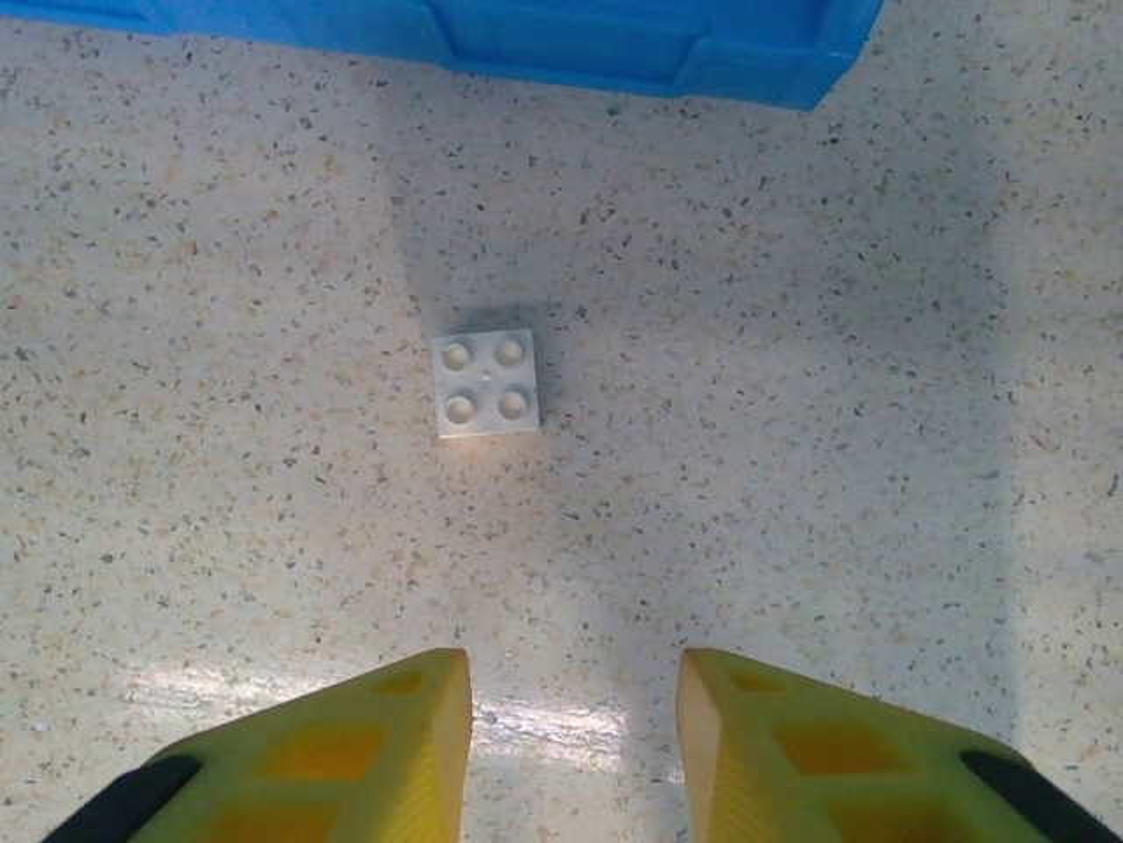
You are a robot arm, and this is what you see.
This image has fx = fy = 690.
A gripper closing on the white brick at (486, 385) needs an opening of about 3.1 centimeters.
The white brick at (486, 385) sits 21.1 centimeters from the camera.
